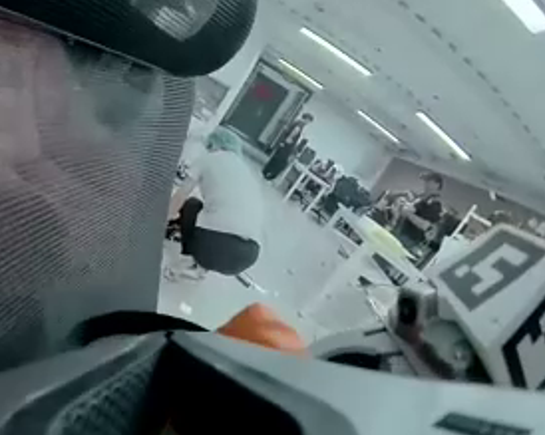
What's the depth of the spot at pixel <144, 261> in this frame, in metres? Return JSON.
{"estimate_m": 0.378}
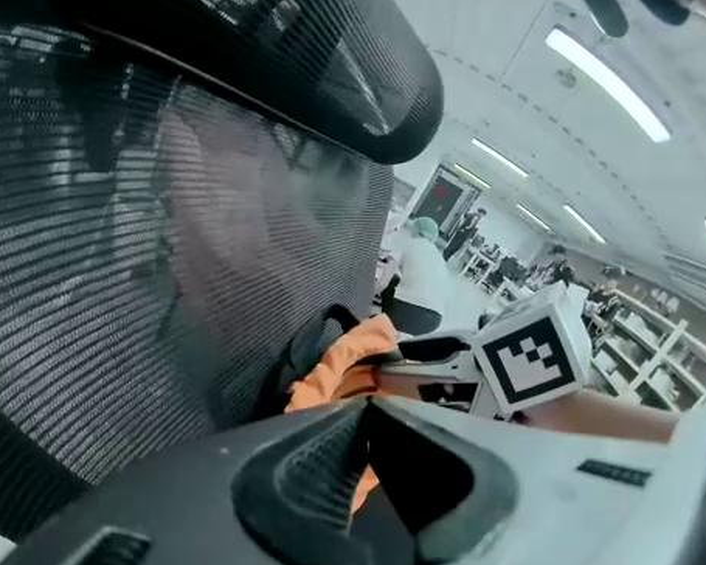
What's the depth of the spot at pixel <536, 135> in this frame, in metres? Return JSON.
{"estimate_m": 2.588}
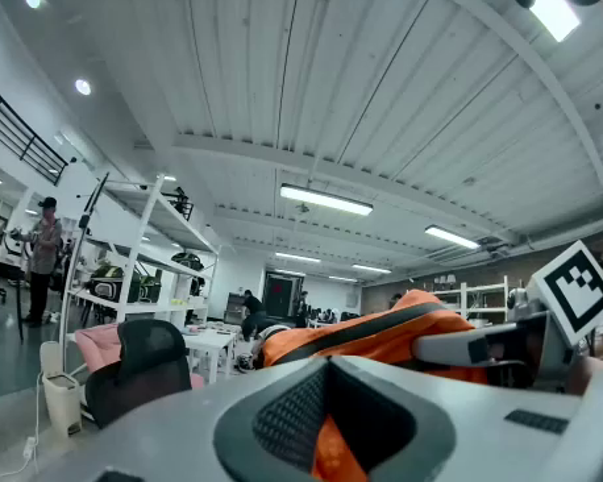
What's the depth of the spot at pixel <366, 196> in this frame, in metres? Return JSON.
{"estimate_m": 2.868}
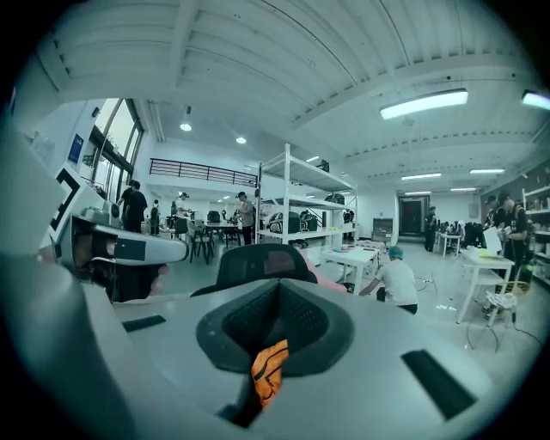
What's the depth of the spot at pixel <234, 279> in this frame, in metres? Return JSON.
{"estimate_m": 0.374}
